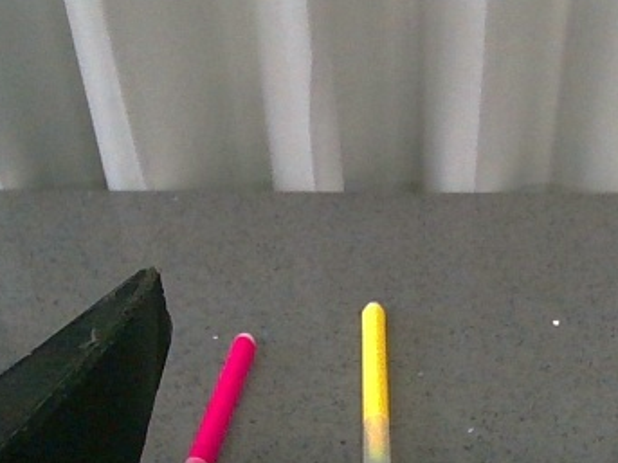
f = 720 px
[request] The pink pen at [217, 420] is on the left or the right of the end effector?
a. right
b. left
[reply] b
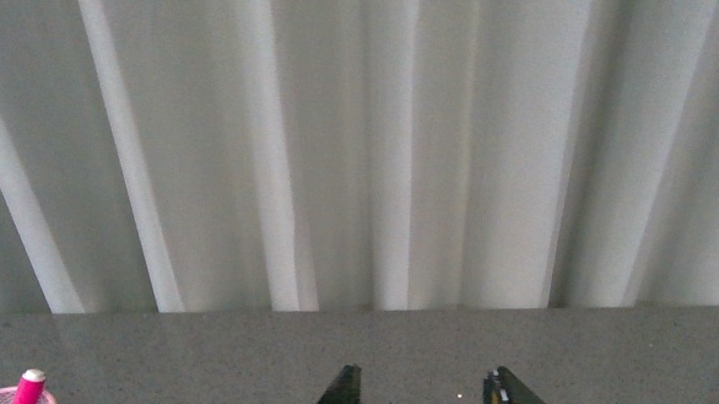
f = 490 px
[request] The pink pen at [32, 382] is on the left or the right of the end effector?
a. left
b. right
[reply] a
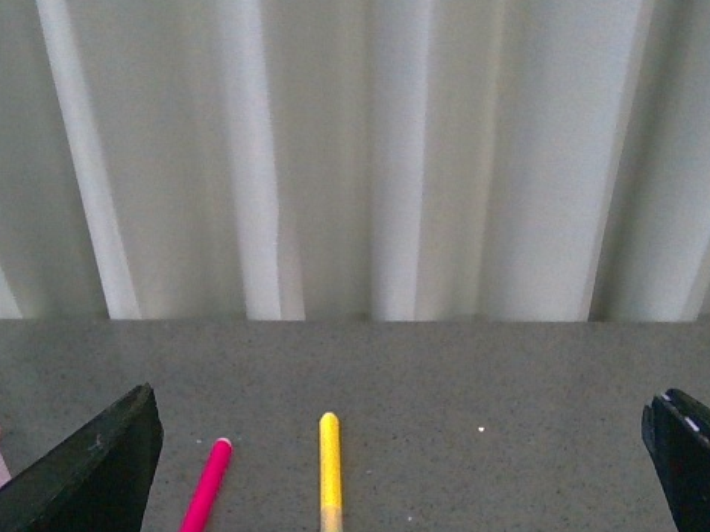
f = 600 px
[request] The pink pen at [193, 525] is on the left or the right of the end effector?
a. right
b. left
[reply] b
